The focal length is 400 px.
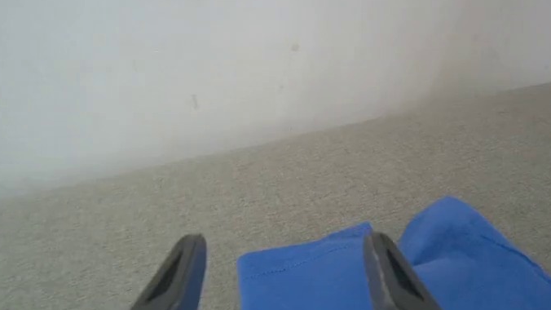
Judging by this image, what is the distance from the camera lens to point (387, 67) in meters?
0.535

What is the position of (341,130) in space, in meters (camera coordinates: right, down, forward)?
(0.070, -0.025, 0.429)

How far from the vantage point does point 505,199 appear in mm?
314

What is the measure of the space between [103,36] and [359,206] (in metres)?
0.290

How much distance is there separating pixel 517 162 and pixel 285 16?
0.277m

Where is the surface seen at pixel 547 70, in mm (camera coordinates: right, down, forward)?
(445, -139, 642)

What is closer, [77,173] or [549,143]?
[549,143]

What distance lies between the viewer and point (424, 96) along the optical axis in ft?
1.928

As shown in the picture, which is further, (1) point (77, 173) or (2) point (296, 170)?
(1) point (77, 173)

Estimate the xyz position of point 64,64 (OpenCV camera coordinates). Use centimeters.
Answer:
(-20.3, -8.6, 40.7)

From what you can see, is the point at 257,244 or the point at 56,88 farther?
the point at 56,88

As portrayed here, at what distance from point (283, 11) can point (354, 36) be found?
0.323 ft

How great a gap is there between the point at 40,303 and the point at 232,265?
0.389 feet

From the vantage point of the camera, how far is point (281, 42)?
1.524ft

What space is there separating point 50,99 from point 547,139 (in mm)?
502

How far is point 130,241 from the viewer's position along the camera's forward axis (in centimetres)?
28.9

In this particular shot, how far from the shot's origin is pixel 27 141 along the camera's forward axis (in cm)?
44.1

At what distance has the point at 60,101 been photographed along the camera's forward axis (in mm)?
427

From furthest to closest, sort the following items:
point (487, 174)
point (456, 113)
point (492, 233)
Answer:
point (456, 113) → point (487, 174) → point (492, 233)

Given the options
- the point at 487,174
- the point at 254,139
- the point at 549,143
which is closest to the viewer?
the point at 487,174

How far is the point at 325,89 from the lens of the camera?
52.4 centimetres

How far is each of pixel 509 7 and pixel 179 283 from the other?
23.73 inches

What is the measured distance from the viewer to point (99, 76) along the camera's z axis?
1.394 feet
